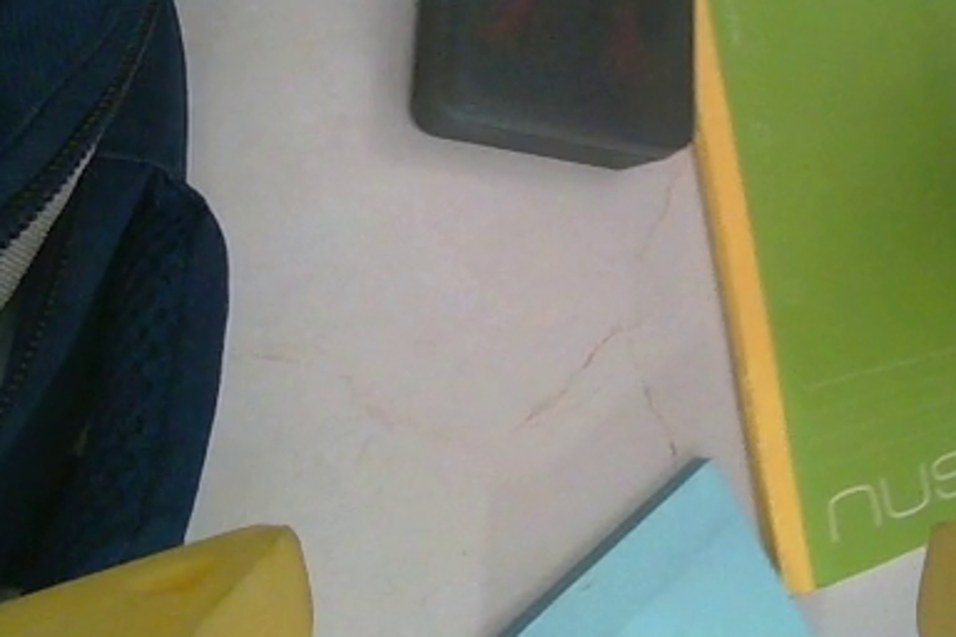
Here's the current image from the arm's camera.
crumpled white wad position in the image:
not in the image
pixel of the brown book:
brown book not visible
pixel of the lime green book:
x=872, y=237
